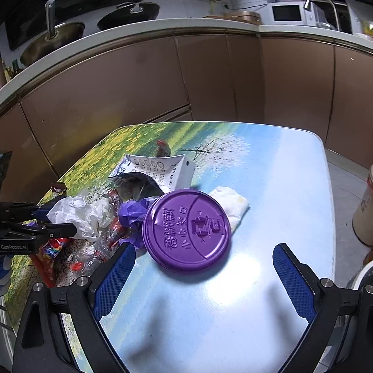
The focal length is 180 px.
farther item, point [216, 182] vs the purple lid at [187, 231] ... point [216, 182]
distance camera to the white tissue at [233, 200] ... 0.189m
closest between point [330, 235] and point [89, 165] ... point [330, 235]
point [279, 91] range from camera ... 0.844m
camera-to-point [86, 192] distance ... 0.305m
